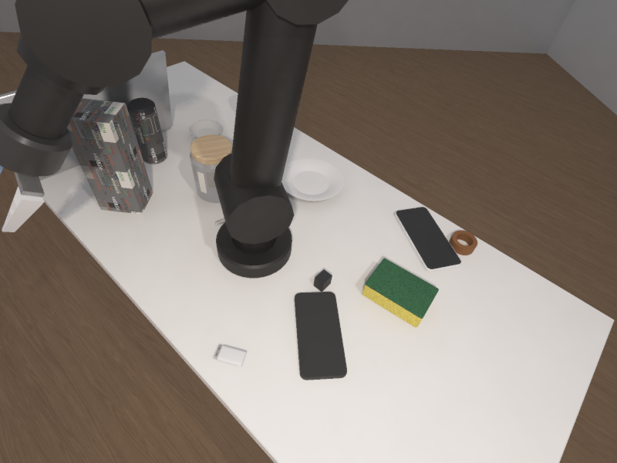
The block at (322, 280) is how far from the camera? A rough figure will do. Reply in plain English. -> That's 64 centimetres.
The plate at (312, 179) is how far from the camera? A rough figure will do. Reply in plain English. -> That's 84 centimetres.
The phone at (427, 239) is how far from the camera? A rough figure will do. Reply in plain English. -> That's 74 centimetres.
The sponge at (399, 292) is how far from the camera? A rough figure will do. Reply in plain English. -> That's 62 centimetres.
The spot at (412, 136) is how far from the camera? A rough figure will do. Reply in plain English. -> That's 250 centimetres.
